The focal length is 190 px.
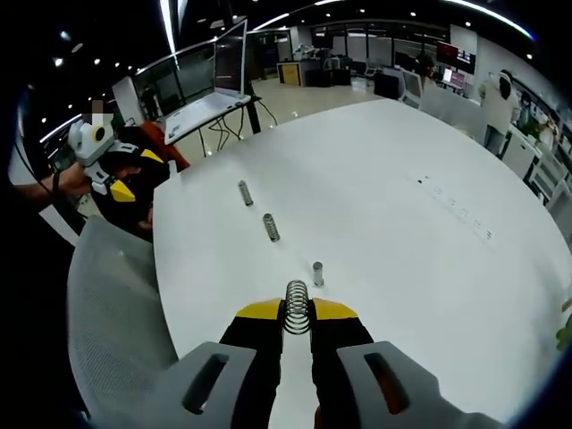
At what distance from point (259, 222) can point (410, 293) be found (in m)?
0.282

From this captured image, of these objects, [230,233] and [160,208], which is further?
[160,208]

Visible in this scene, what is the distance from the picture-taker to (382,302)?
224 mm

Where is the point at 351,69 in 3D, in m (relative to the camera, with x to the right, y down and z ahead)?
(1.568, -4.043, 3.737)

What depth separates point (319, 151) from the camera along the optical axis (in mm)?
473

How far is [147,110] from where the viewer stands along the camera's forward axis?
12.019ft

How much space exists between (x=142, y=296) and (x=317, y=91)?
473.7 centimetres

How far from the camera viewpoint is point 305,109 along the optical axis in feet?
9.413

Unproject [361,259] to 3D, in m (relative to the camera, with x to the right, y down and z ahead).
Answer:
(0.104, 0.062, 0.271)

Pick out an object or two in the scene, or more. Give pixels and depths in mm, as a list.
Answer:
- spring [297,306]: 111 mm

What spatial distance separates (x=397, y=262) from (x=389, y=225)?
72 mm

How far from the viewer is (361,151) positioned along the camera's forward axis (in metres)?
0.457

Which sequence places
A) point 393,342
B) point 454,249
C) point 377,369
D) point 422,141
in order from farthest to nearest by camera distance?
1. point 422,141
2. point 454,249
3. point 393,342
4. point 377,369

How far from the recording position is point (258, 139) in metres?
0.564

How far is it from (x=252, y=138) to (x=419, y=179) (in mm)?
510

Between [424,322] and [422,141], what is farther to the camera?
[422,141]

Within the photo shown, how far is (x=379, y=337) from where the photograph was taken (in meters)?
0.194

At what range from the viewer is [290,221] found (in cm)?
33.6
